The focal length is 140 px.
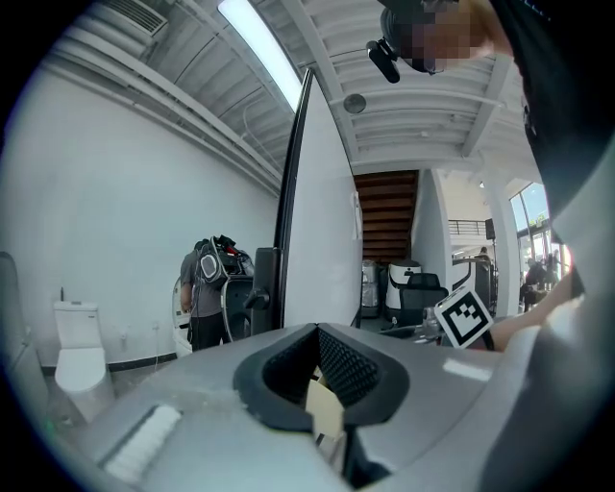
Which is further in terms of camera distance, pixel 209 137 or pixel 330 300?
pixel 209 137

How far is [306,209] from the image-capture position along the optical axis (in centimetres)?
24.2

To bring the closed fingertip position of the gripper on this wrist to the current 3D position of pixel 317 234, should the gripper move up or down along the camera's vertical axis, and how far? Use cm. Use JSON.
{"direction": "up", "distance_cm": 8.2}

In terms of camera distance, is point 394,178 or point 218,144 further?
point 394,178

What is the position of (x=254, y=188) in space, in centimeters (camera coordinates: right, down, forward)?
(-110.9, -118.5, 262.4)

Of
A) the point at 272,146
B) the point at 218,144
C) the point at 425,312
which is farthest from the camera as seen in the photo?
the point at 272,146

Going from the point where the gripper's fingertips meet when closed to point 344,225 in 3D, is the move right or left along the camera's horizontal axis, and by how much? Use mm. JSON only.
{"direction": "right", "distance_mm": 127}

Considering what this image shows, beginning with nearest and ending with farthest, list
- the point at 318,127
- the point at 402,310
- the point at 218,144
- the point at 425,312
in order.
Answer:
the point at 425,312 → the point at 318,127 → the point at 402,310 → the point at 218,144

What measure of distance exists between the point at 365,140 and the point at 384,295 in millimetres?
2567

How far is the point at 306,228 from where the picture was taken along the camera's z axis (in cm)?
24.3

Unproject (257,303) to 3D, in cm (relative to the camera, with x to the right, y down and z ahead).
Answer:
(-5.9, 6.0, 15.0)

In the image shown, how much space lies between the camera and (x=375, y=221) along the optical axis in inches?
114.98

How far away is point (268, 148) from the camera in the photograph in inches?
82.83

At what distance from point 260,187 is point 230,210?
957 mm

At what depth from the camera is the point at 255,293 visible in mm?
149

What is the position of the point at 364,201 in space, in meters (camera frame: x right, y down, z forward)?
(1.074, -0.952, 2.713)

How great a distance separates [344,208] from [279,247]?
1.488ft

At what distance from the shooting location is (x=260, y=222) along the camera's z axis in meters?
2.786

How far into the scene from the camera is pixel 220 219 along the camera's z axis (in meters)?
2.003

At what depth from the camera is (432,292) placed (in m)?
1.153

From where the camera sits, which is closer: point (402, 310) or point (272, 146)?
point (402, 310)

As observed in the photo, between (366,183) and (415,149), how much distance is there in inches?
38.66

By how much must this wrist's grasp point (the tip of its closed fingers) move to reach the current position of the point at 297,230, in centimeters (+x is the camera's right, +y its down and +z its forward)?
(-2.8, -8.2, 10.5)

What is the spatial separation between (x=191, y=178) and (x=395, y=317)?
3531 mm

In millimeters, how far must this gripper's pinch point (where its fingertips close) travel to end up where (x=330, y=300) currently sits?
290

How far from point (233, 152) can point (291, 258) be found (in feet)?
7.534

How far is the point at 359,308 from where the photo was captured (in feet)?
3.817
